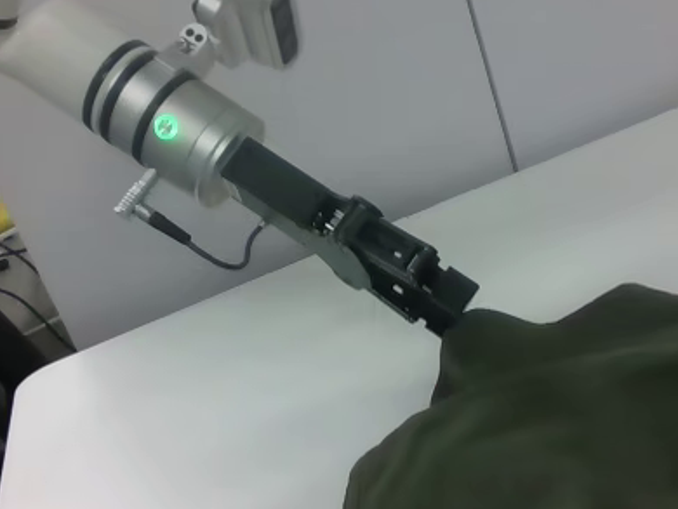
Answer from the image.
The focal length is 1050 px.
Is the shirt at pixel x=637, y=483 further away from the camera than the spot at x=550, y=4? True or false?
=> False.
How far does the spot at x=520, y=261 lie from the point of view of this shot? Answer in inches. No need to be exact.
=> Approximately 27 in.
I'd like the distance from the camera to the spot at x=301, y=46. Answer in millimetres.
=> Approximately 809 mm.
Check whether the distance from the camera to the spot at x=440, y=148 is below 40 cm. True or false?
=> False.
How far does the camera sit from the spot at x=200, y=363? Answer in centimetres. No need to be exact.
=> Approximately 72 cm.
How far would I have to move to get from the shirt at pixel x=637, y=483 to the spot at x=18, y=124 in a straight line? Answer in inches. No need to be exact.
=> Approximately 20 in.
